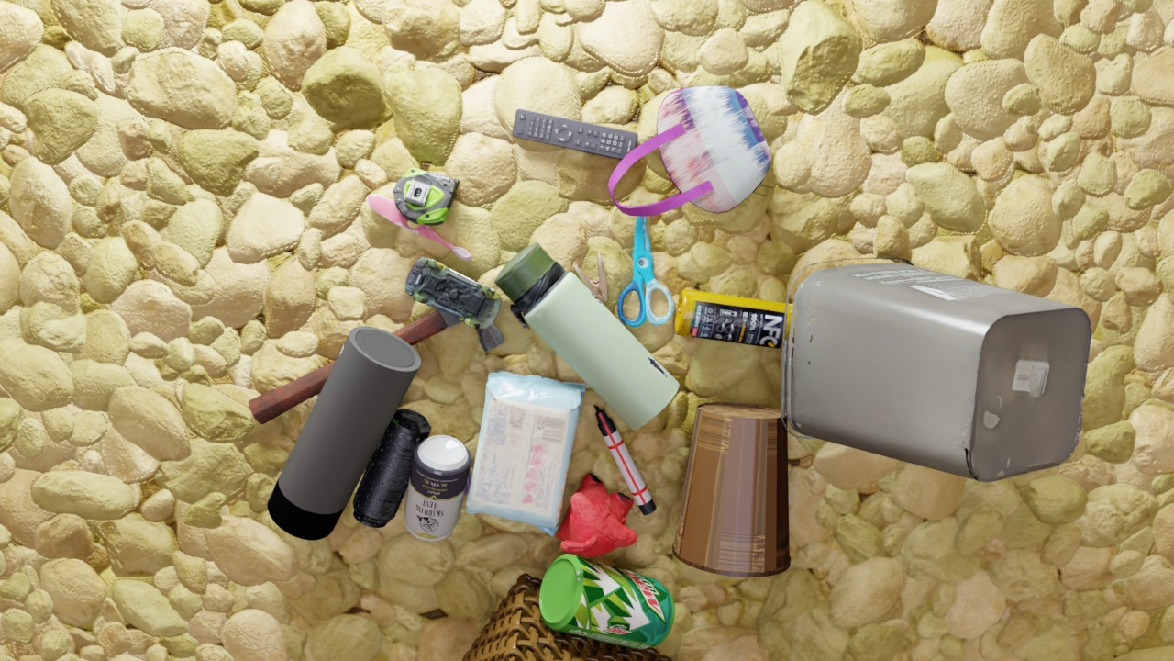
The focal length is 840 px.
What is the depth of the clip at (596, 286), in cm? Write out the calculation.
Edges: (598, 252), (603, 303)
Actual span ≈ 5.8 cm
Span in pixels = sqrt((603 - 598)^2 + (303 - 252)^2) = 51 px
Depth = focal length * actual span / span in pixels = 840 * 5.8 / 51 = 95.5 cm
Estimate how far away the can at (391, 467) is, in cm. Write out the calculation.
Edges: (416, 412), (365, 526)
Actual span ≈ 14.5 cm
Span in pixels = sqrt((416 - 365)^2 + (526 - 412)^2) = 125 px
Depth = focal length * actual span / span in pixels = 840 * 14.5 / 125 = 97.4 cm
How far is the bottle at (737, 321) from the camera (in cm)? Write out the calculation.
Edges: (675, 311), (784, 328)
Actual span ≈ 12.3 cm
Span in pixels = sqrt((784 - 675)^2 + (328 - 311)^2) = 110 px
Depth = focal length * actual span / span in pixels = 840 * 12.3 / 110 = 93.9 cm
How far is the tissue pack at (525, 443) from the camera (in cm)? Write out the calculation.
Edges: (538, 376), (509, 520)
Actual span ≈ 16.9 cm
Span in pixels = sqrt((538 - 509)^2 + (520 - 376)^2) = 147 px
Depth = focal length * actual span / span in pixels = 840 * 16.9 / 147 = 96.6 cm
